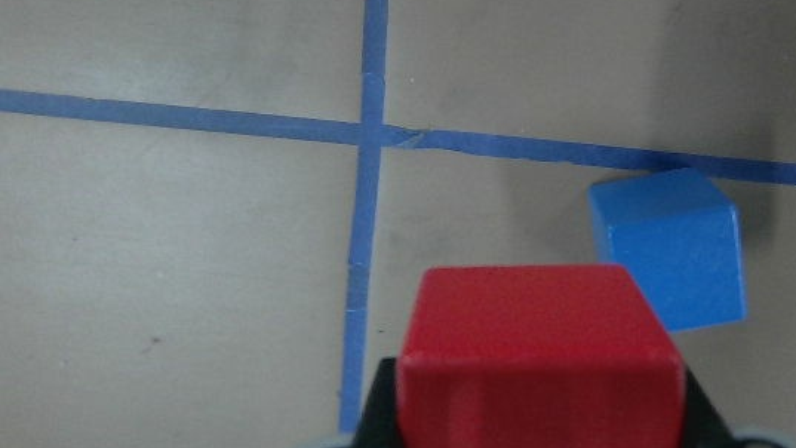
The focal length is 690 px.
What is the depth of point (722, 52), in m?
0.291
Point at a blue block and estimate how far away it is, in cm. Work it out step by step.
Location: (667, 226)
Endpoints: (657, 174), (683, 328)
Size in pixels = sqrt((683 - 657)^2 + (328 - 174)^2) = 156 px
True size ≈ 6.4 cm
Depth = focal length * true size / size in pixels = 690 * 6.4 / 156 = 28.3 cm
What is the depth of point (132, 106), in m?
0.296
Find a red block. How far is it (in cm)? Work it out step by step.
Location: (541, 384)
Endpoints: (398, 382), (684, 382)
Size in pixels = 684 - 398 = 286 px
True size ≈ 5.1 cm
Depth = focal length * true size / size in pixels = 690 * 5.1 / 286 = 12.3 cm
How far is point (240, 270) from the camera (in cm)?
31.6
